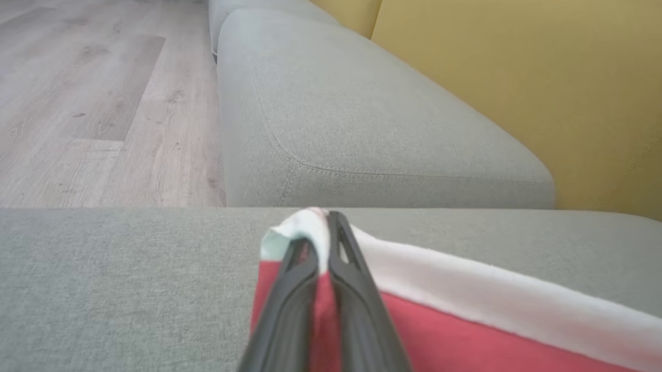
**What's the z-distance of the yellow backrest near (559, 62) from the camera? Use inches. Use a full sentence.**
Relative to the camera, the yellow backrest near (559, 62) sits at a depth of 26.0 inches.

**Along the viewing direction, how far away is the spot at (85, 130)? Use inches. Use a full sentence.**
The spot at (85, 130) is at a depth of 35.8 inches.

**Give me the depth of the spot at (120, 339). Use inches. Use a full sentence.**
From where the picture was taken, the spot at (120, 339) is about 5.6 inches away.

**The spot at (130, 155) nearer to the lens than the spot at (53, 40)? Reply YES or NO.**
YES

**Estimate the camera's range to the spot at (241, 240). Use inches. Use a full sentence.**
The camera sees the spot at (241, 240) at a depth of 8.7 inches.

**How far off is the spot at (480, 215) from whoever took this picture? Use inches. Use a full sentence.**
The spot at (480, 215) is at a depth of 13.6 inches.

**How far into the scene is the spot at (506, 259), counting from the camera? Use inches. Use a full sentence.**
As far as I can tell, the spot at (506, 259) is 10.6 inches from the camera.

